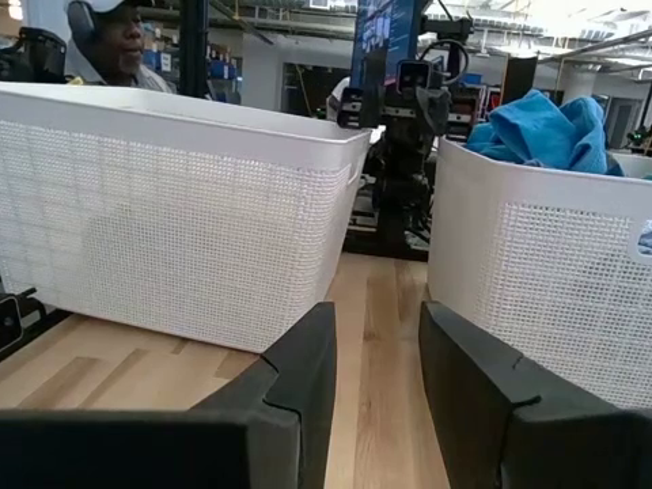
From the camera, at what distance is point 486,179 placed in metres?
0.332

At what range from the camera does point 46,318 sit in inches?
17.61

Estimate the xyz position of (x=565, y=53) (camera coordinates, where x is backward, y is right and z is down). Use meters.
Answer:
(-5.618, 3.102, -2.469)

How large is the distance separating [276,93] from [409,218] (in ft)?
17.652

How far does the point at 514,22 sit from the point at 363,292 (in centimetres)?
629.1

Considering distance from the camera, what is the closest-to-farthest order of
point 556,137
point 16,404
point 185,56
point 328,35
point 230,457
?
1. point 230,457
2. point 16,404
3. point 556,137
4. point 185,56
5. point 328,35

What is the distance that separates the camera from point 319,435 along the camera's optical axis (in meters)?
0.077

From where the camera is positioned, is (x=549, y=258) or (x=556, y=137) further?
(x=556, y=137)

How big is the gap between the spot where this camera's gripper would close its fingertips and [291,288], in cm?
30.8

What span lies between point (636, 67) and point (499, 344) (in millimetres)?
6901

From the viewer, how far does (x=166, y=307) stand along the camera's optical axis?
0.438 meters

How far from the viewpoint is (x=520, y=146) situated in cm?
47.4

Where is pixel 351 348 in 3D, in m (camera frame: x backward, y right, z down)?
(-0.451, 0.026, 0.107)

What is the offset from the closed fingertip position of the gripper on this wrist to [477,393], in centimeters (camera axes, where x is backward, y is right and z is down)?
(4.0, 1.2, 0.4)

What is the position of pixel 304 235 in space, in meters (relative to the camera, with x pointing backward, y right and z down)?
(-0.393, -0.018, -0.008)

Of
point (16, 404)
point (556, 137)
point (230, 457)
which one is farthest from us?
point (556, 137)

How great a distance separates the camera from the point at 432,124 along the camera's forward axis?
1.872 feet

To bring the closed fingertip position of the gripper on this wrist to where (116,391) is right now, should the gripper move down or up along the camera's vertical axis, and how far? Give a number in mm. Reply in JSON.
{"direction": "down", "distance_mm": 97}

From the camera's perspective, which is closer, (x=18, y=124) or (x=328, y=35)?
(x=18, y=124)

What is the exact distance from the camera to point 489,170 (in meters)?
0.327

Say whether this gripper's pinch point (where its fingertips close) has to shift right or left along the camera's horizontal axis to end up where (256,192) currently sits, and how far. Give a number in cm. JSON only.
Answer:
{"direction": "left", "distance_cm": 7.1}

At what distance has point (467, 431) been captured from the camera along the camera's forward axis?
7.4cm

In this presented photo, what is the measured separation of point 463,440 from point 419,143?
623 millimetres

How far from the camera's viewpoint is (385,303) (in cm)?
56.2

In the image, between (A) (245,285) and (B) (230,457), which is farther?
(A) (245,285)

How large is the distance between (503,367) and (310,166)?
30.9 cm

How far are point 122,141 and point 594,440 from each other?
40.1 cm
